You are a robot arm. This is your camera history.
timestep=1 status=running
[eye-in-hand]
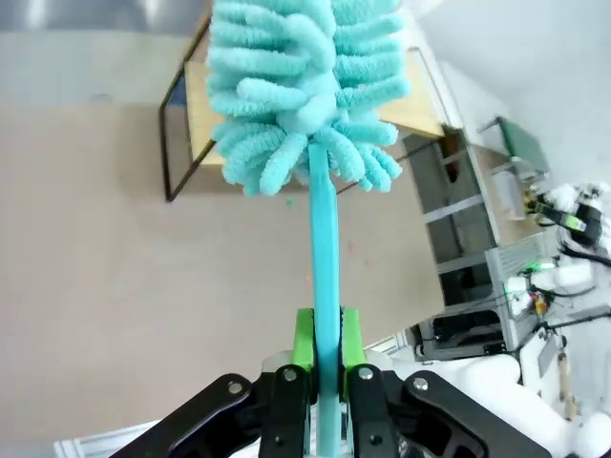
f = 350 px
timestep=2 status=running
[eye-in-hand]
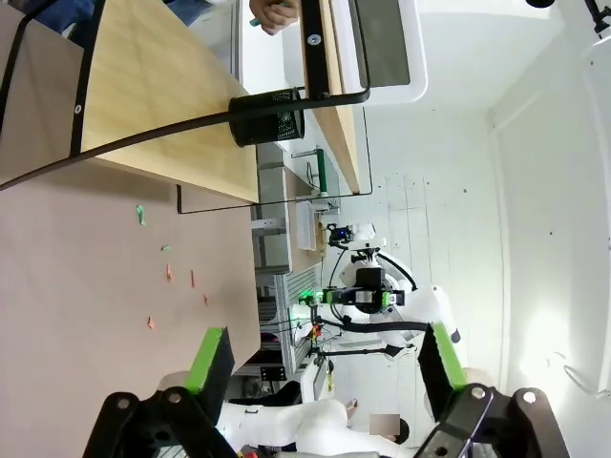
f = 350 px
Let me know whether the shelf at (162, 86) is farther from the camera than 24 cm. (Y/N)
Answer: Y.
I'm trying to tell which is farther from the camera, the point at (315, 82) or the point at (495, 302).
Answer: Probably the point at (495, 302).
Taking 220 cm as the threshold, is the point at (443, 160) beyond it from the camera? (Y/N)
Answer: Y.
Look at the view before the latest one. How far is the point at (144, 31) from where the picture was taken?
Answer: That's 154.7 cm.
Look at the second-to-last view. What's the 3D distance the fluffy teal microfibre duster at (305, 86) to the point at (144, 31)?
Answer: Just about 199.9 cm.
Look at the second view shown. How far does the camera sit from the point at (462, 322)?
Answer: About 328.2 cm.
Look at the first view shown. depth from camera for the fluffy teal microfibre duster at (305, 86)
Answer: 12.4 cm.
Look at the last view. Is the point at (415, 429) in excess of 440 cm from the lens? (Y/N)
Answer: N.
